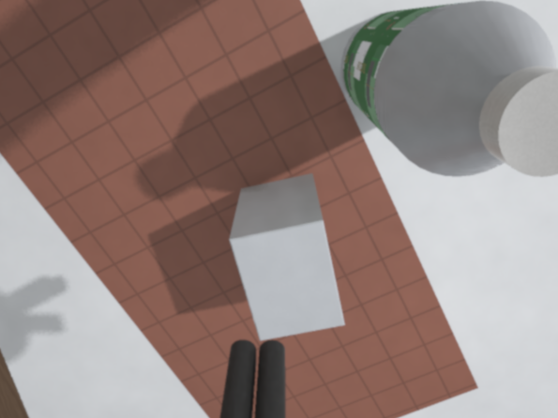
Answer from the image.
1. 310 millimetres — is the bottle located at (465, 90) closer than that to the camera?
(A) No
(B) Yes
(B) Yes
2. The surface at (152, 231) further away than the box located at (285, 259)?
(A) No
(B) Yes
(B) Yes
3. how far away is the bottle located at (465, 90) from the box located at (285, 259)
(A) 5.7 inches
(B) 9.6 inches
(A) 5.7 inches
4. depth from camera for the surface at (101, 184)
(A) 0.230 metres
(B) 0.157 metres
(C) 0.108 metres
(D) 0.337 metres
(D) 0.337 metres
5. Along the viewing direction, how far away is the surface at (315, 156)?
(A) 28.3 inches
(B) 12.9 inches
(B) 12.9 inches
